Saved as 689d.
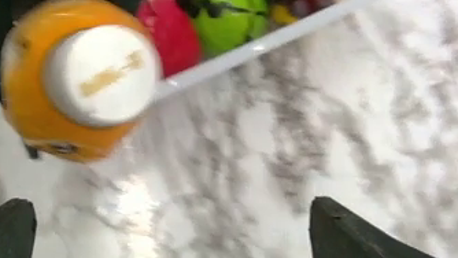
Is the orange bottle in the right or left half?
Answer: left
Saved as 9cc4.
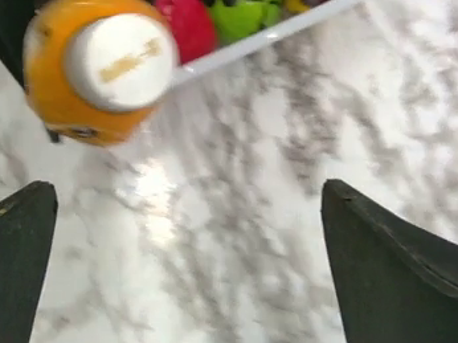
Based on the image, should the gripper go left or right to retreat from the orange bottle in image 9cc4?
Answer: right
